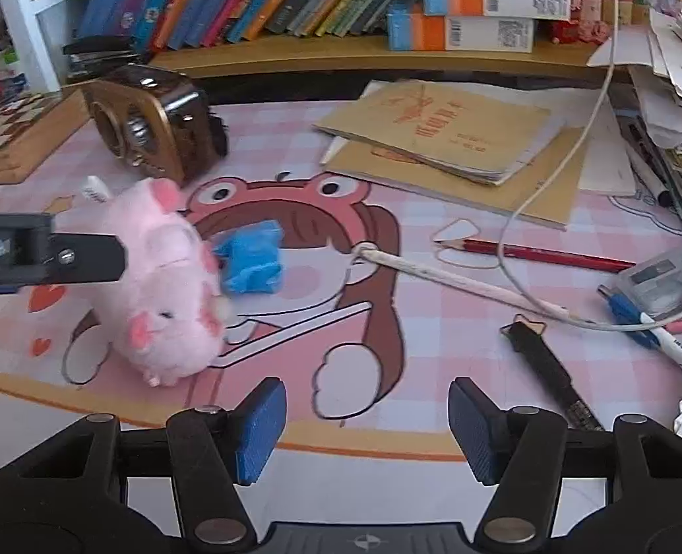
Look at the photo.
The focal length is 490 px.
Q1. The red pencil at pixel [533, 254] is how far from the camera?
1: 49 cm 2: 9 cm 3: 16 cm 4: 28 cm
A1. 4

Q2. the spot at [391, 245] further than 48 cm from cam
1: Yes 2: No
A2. 2

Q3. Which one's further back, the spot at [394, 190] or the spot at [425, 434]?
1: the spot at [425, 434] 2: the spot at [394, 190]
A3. 2

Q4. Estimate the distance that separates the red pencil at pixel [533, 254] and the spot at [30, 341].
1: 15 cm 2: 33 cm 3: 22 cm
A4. 2

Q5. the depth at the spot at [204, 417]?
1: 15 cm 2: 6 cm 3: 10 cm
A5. 3

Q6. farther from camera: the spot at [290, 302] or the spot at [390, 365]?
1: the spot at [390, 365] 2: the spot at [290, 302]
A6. 2

